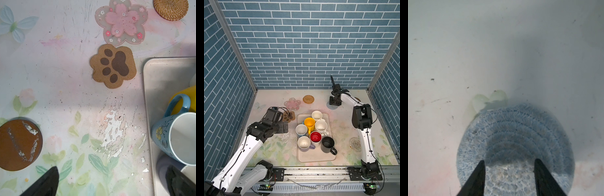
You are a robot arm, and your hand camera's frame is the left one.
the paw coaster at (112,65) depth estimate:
30.2 centimeters
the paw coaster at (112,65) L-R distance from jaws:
0.5 centimeters to the right
